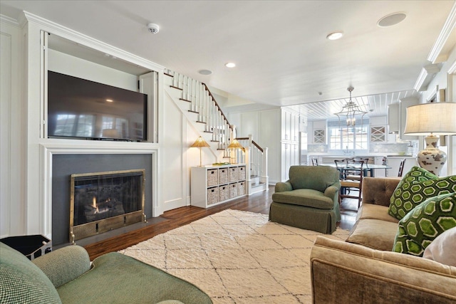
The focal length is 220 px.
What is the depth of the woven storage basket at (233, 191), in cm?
498.4
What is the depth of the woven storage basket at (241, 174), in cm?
525.0
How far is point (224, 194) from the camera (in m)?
4.711
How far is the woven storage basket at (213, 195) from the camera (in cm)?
441.0
